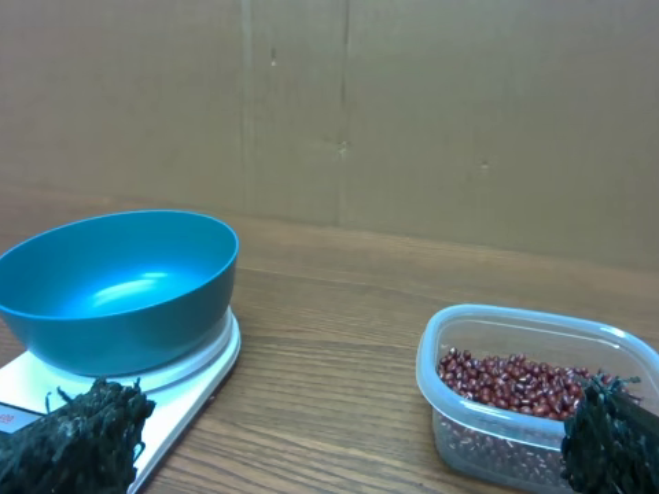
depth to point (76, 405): 3.1 in.
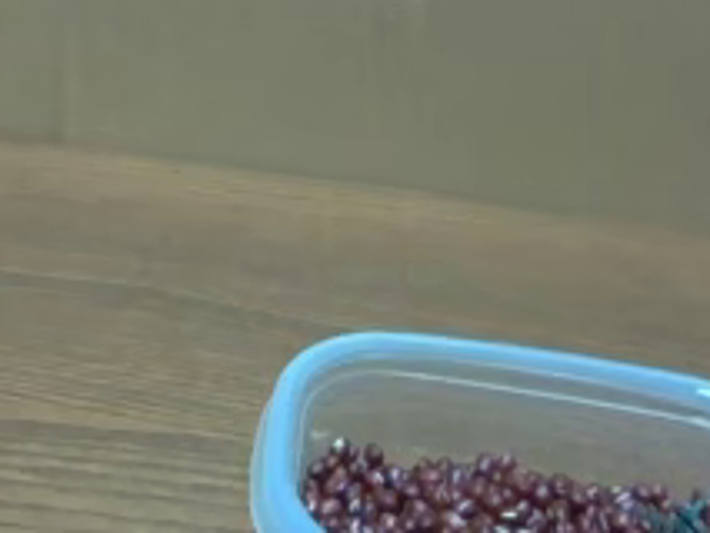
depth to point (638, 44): 23.5 in.
